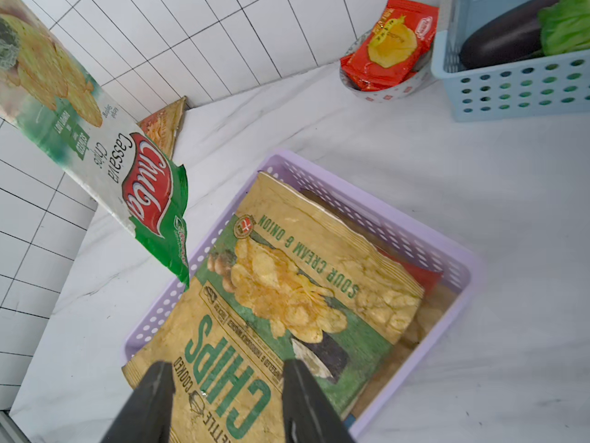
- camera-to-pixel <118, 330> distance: 52.0 cm
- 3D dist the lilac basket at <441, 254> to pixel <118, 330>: 52.1 cm
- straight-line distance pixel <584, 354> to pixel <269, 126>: 45.0 cm
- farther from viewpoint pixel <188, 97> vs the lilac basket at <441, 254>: pixel <188, 97>
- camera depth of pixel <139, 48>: 60.0 cm
